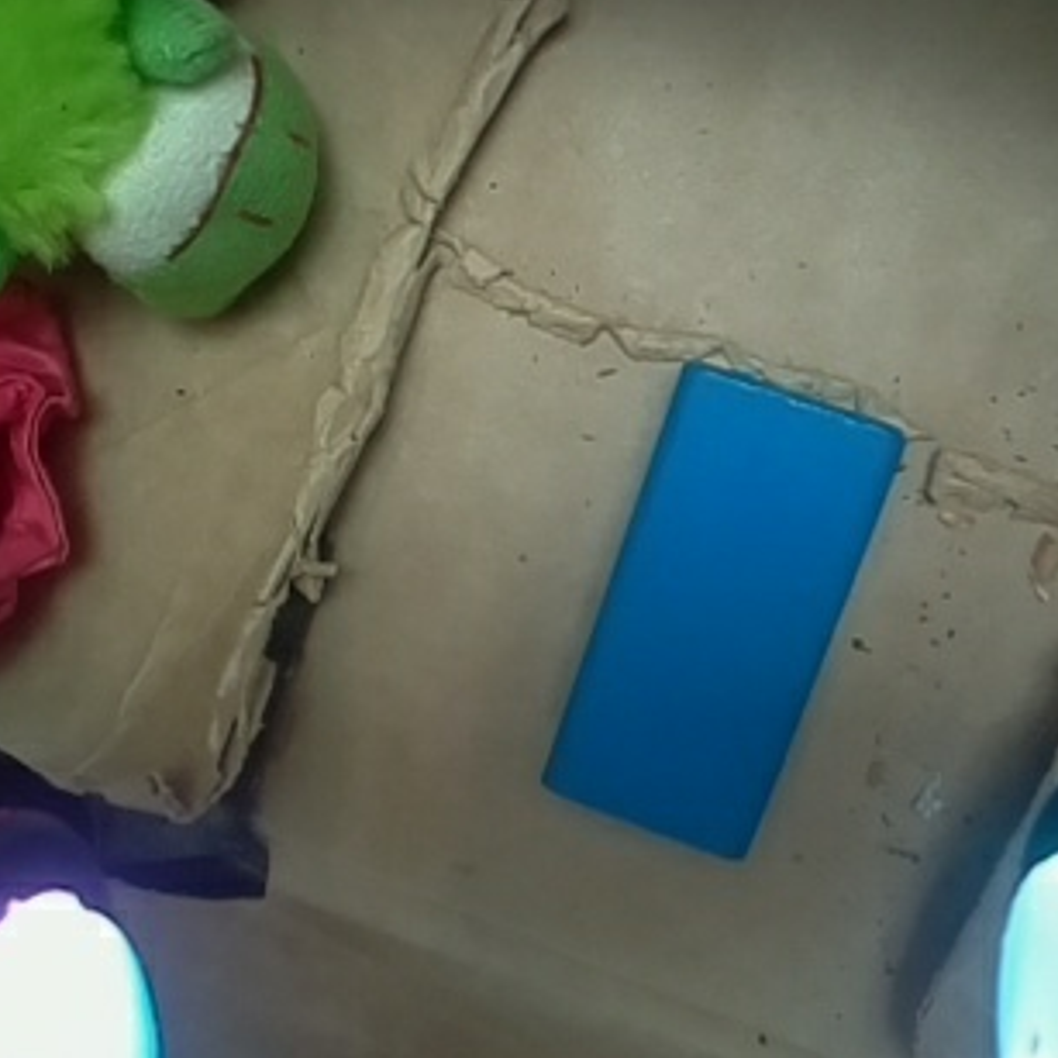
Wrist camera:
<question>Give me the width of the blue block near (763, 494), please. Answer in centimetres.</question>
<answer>3.2cm</answer>
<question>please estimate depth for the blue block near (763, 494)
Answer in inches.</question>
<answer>6.4in</answer>
